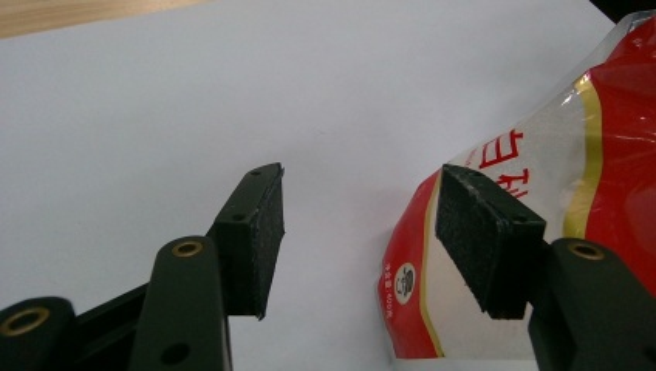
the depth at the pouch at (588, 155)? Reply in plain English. The pouch at (588, 155) sits about 12 cm away.
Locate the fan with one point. This image doesn't seem to have a fan in it.
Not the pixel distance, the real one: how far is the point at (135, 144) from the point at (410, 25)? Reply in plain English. Just about 29 cm.
